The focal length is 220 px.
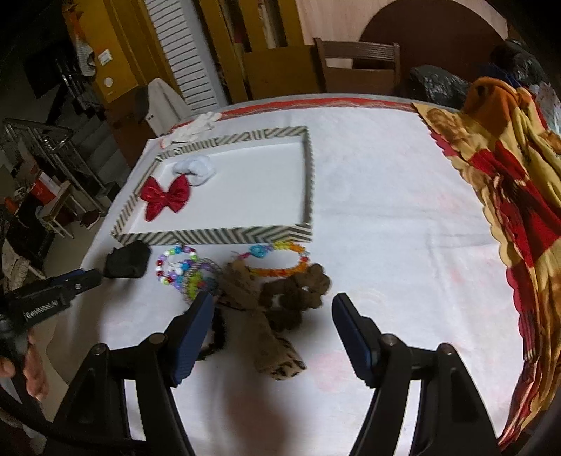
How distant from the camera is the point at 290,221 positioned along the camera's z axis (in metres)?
0.274

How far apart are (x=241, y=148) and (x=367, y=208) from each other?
0.864 ft

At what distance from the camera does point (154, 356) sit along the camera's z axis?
6.3cm

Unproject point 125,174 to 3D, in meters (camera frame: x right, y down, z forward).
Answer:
(-1.688, -0.756, 1.997)

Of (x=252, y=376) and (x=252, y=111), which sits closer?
(x=252, y=376)

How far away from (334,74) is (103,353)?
1025 mm

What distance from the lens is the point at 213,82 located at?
0.908 m

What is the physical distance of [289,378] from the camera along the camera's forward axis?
166mm

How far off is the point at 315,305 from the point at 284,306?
0.098ft

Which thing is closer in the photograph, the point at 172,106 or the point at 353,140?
the point at 353,140

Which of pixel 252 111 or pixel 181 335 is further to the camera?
pixel 252 111

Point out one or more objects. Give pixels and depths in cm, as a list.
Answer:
- striped cardboard tray [217,236]: 25.8 cm
- brown fabric scrunchie [298,293]: 19.8 cm
- white-clothed counter [385,218]: 25.1 cm
- shiny red bow [164,198]: 33.5 cm

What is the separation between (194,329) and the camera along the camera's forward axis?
3.38 inches

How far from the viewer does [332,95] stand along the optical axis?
1.651ft

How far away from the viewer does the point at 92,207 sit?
1.834 metres

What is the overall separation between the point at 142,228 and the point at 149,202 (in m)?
0.051

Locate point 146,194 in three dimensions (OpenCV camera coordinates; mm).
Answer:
(-226, -82, 336)

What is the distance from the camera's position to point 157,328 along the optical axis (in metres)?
0.227
